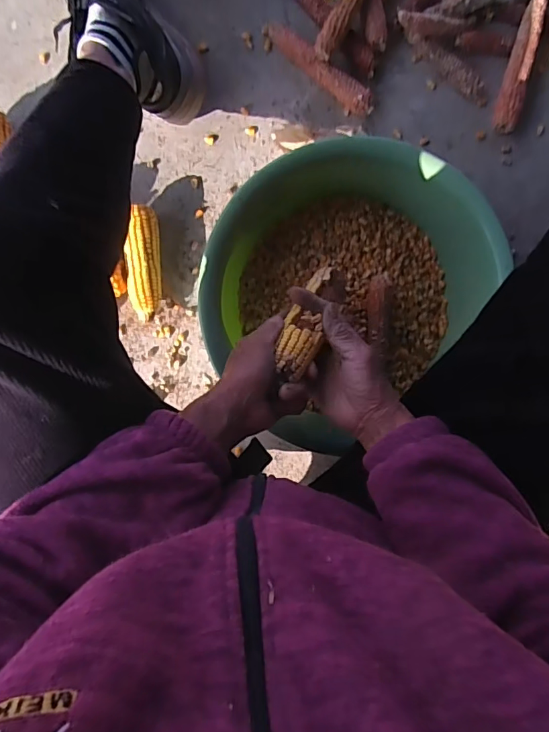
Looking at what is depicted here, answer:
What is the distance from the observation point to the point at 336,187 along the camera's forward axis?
23.03 inches

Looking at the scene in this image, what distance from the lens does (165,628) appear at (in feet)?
0.635

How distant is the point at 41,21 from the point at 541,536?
2.726ft

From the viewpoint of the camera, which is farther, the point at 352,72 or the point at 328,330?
the point at 352,72

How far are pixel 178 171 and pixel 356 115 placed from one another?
0.819ft

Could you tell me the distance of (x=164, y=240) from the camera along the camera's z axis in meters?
0.646

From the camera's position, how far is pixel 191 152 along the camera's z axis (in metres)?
0.640

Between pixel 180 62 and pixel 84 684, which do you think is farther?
pixel 180 62

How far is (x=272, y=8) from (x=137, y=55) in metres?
0.217

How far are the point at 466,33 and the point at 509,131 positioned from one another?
13.9 centimetres

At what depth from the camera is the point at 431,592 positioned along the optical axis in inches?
7.94

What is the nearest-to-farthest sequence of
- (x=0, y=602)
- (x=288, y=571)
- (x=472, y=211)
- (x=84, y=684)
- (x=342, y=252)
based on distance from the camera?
(x=84, y=684), (x=288, y=571), (x=0, y=602), (x=472, y=211), (x=342, y=252)

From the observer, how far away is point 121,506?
322 millimetres

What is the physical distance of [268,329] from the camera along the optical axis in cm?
44.7

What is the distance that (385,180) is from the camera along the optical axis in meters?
0.576

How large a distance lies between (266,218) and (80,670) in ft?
1.659

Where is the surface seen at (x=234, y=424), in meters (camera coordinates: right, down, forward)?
(-0.034, 0.050, 0.396)

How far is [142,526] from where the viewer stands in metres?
0.314

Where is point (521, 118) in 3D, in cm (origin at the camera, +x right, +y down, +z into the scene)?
(33.0, -33.1, 62.7)

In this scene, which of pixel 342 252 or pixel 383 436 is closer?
pixel 383 436

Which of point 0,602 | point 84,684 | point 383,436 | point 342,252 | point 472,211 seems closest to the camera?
point 84,684

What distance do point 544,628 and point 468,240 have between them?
1.348 ft

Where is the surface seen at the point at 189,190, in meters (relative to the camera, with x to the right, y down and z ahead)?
(-0.116, -0.241, 0.642)
